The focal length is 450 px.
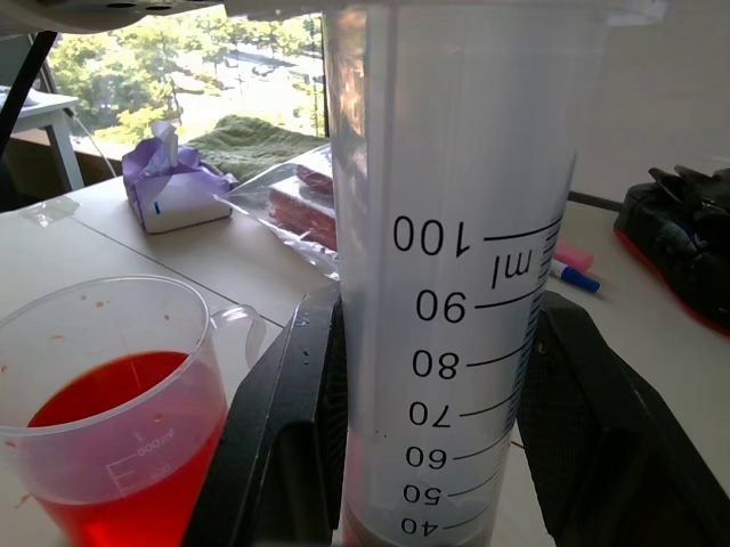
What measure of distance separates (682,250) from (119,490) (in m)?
0.402

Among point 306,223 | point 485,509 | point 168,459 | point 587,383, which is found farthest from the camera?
point 306,223

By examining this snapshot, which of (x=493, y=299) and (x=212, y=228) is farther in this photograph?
(x=212, y=228)

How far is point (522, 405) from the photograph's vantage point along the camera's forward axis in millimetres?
79

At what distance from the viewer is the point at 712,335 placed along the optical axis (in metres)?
0.336

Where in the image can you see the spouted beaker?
[108,433]

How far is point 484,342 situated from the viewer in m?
0.066

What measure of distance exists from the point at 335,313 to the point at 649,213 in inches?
16.21

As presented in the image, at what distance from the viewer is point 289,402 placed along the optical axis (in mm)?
61

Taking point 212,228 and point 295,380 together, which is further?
point 212,228

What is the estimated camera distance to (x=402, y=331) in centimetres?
6.6

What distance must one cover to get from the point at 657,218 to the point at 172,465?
40.7 cm

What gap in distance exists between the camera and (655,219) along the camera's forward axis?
38.5cm

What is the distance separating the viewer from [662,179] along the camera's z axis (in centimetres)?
40.8

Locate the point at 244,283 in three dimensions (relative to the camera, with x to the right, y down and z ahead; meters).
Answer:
(-0.105, 0.008, 0.413)

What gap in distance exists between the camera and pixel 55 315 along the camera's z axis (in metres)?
0.207

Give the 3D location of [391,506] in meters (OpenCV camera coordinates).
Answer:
(0.006, 0.043, 0.084)

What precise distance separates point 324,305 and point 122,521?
16.8cm
